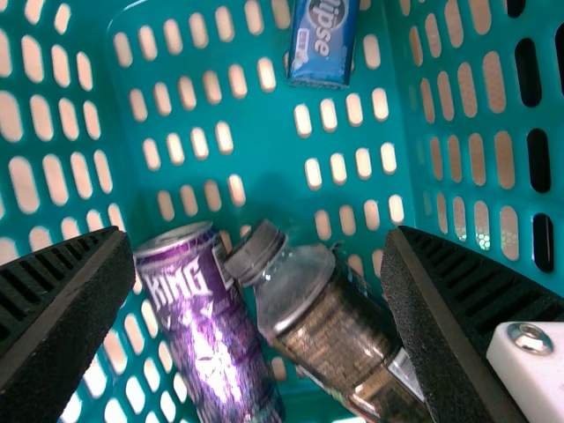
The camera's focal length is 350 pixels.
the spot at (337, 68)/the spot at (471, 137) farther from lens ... The spot at (337, 68).
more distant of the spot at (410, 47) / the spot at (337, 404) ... The spot at (337, 404).
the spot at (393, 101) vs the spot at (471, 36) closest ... The spot at (471, 36).
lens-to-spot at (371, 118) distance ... 238 mm.
